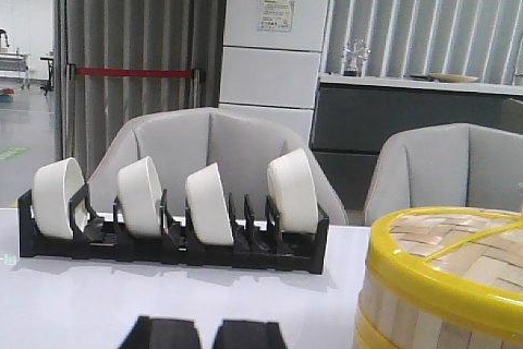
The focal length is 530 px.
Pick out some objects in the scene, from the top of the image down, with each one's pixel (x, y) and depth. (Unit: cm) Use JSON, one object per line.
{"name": "gray chair", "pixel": [182, 143], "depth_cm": 104.5}
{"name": "white cup", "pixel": [55, 184], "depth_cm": 68.9}
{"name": "white cup", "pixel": [291, 184], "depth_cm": 69.9}
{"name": "white cup", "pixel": [140, 190], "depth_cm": 69.7}
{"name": "white cup", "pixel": [205, 199], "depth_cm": 69.1}
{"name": "black dish rack", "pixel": [269, 248], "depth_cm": 73.7}

